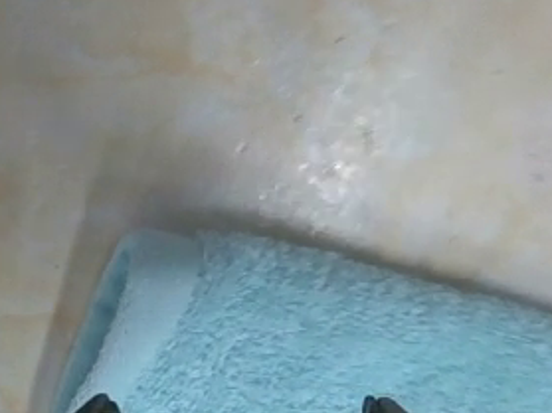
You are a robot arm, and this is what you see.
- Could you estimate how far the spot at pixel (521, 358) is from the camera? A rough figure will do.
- 22 cm
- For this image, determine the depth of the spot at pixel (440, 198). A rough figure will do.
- 20 cm
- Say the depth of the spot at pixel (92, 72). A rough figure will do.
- 17 cm
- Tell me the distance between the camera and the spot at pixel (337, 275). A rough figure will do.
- 20 cm
